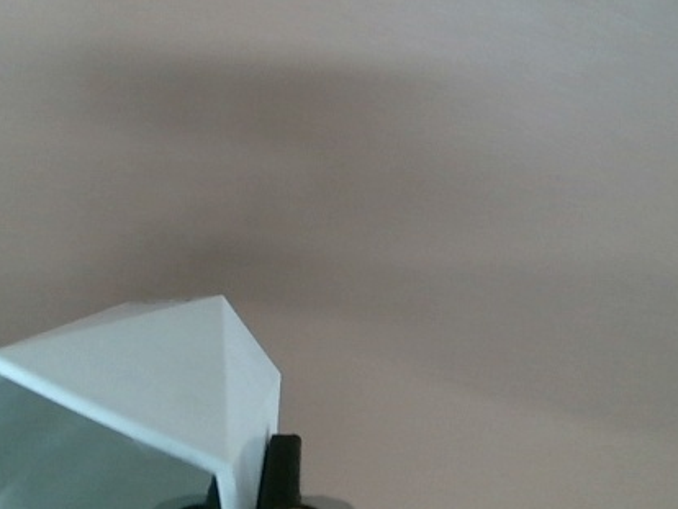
Prompt: Need depth of the mug at <71, 472> from the camera.
Response: 16.9cm.

Prompt: Along the viewing direction, how far away is the point at <257, 20>?
Response: 26.9cm.

Prompt: Depth to the point at <464, 423>, please.
Response: 31.9cm.

Prompt: What's the depth to the point at <302, 146>?
Response: 28.4cm.

Prompt: Checking: how far is the point at <302, 146> from the mug at <71, 472>?
Response: 16.8cm.

Prompt: Find the real distance, not the image one, between the point at <508, 135> and the point at <213, 128>.
Response: 13.0cm.

Prompt: Work out how far the point at <197, 478> is from the camera's viewpoint.
Response: 18.2cm.

